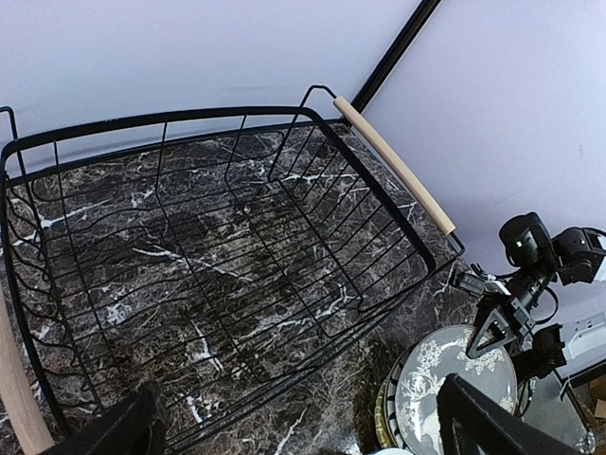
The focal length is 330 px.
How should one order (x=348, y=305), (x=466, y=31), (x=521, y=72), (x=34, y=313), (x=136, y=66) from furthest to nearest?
(x=466, y=31) > (x=521, y=72) > (x=348, y=305) > (x=136, y=66) > (x=34, y=313)

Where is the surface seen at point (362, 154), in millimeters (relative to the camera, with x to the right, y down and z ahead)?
(171, -189, 802)

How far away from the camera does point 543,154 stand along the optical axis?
577 mm

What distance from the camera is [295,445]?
0.328 metres

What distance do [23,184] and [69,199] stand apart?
0.085m

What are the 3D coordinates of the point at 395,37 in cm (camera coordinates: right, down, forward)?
(26.0, -49.3, 71.4)

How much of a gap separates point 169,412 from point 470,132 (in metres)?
0.819

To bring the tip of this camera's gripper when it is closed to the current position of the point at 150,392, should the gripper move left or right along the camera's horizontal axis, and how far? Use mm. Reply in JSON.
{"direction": "left", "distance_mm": 47}

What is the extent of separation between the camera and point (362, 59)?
723mm

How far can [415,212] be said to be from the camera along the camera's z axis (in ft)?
2.451

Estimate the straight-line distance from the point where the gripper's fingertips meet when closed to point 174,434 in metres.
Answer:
0.284

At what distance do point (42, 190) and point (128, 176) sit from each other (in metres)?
0.138

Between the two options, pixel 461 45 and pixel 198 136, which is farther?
pixel 461 45

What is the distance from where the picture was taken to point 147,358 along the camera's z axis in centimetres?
32.0

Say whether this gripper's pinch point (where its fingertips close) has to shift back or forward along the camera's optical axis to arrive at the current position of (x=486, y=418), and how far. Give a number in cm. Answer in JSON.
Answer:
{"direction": "back", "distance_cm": 3.0}

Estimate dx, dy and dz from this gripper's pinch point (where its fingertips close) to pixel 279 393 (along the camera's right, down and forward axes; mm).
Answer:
(-20, 142, 260)

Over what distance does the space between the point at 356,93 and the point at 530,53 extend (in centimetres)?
48.5

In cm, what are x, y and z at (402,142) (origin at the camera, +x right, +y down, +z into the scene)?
(29.8, -23.6, 84.2)

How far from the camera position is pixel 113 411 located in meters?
0.069

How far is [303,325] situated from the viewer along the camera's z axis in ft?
1.431

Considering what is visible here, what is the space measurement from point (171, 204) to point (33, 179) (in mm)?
224

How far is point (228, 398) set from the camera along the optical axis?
1.094ft

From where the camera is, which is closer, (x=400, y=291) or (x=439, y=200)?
(x=400, y=291)

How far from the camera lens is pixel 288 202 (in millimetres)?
571

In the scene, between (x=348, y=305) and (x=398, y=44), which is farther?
(x=398, y=44)

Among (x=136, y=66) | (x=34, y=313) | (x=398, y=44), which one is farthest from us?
(x=398, y=44)

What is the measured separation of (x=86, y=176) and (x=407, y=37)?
2.590 ft
